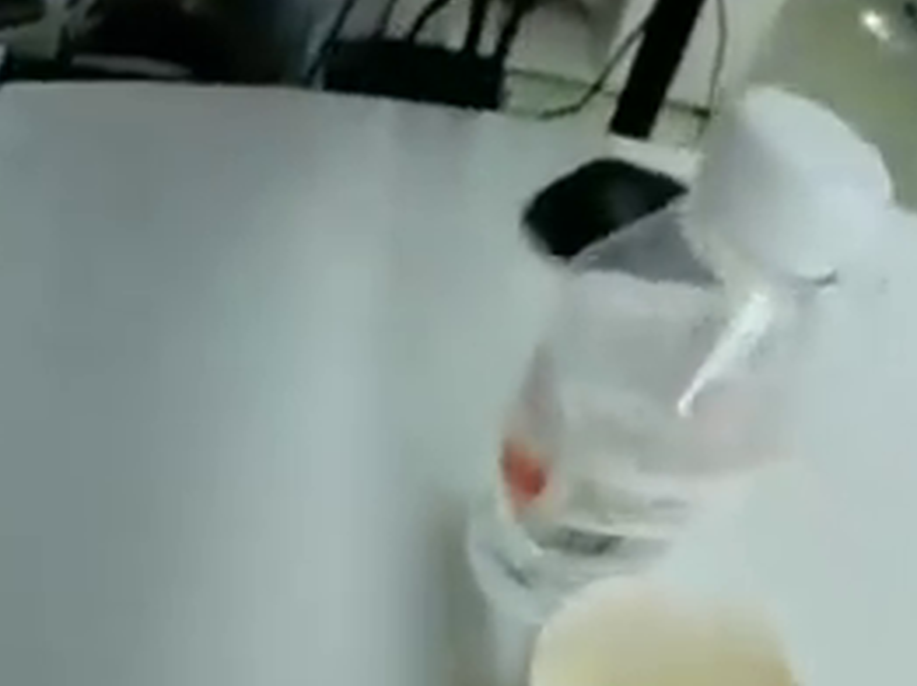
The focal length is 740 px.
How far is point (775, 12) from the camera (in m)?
1.511
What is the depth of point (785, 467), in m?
0.296
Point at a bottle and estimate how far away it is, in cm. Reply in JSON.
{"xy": [663, 386], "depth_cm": 13.6}
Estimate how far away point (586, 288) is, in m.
0.150
